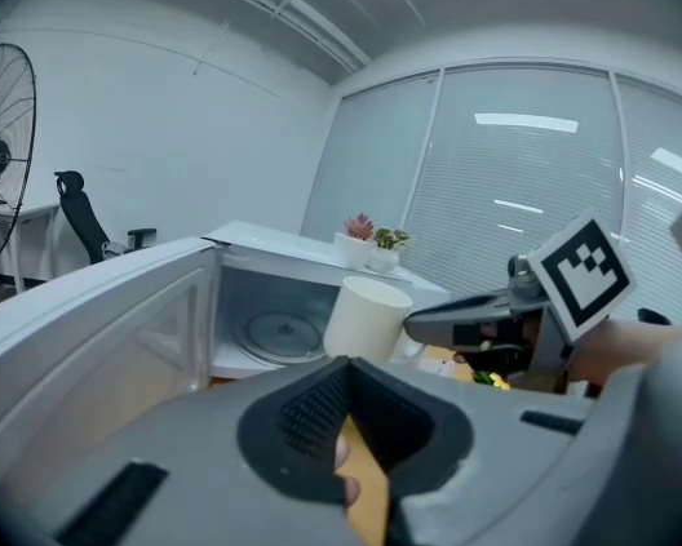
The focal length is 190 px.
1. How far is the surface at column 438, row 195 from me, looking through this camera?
From the viewpoint of this photo, the surface at column 438, row 195 is 0.958m away.
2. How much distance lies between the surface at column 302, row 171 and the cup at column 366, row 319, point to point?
The surface at column 302, row 171 and the cup at column 366, row 319 sit about 1.922m from each other.
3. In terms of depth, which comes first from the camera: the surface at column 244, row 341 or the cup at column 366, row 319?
Checking the surface at column 244, row 341 against the cup at column 366, row 319, the one with less depth is the cup at column 366, row 319.
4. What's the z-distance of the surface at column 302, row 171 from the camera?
From the viewpoint of this photo, the surface at column 302, row 171 is 1.748m away.
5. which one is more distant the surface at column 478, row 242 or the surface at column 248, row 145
Comparing the surface at column 248, row 145 and the surface at column 478, row 242, the more distant object is the surface at column 248, row 145.
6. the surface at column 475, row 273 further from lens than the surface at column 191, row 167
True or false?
False
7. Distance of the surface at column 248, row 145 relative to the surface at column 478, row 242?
The surface at column 478, row 242 and the surface at column 248, row 145 sit about 1.887m from each other.
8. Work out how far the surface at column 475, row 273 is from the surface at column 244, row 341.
Measured in 3D, the distance from the surface at column 475, row 273 to the surface at column 244, row 341 is 0.959m.
